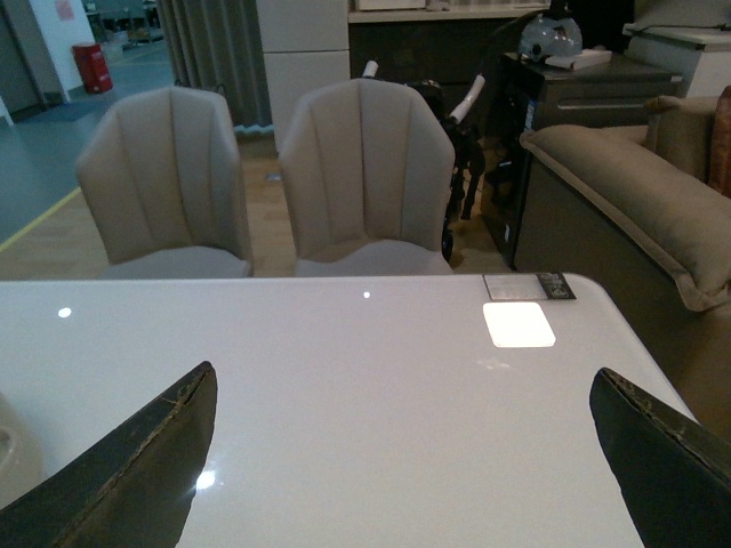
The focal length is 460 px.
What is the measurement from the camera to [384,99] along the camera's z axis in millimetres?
1079

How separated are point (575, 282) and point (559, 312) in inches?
4.07

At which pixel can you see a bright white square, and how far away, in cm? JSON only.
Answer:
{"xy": [520, 322], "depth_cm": 68.8}

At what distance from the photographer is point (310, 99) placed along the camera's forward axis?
1075 mm

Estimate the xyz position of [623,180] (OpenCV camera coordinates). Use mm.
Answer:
(704, -270, 1235)

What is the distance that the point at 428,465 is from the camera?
482 mm

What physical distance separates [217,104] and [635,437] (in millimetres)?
1189

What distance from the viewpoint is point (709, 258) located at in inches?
36.82

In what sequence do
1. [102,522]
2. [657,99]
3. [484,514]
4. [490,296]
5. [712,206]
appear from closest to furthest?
[102,522] → [484,514] → [490,296] → [712,206] → [657,99]

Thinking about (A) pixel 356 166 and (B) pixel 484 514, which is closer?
(B) pixel 484 514

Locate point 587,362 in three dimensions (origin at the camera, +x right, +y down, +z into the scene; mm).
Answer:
(301, 113, 614)

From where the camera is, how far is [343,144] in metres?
1.110

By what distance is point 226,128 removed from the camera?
1.104 metres

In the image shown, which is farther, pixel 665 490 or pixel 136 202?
pixel 136 202

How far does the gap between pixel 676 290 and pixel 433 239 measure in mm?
574

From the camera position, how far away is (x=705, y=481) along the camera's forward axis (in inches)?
2.76

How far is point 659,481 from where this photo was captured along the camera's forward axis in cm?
7.9

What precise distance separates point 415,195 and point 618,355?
0.659 metres
